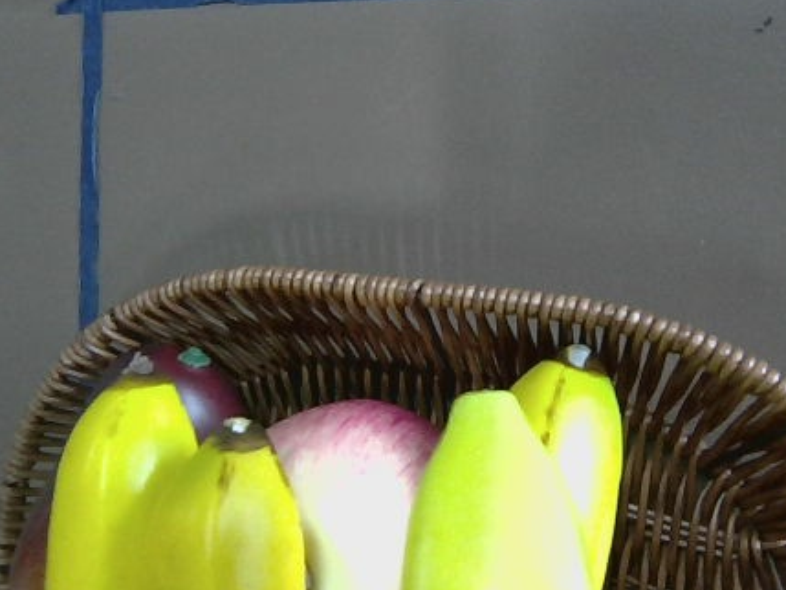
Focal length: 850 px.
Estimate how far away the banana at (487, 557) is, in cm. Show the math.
True size ~ 3.1 cm
Opposite edges: (405, 557), (583, 557)
Apparent size = 583 - 405 = 178 px
Depth = focal length * true size / apparent size = 850 * 3.1 / 178 = 14.8 cm
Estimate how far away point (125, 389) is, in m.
0.237
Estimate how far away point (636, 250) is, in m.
0.266
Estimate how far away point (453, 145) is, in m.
0.283
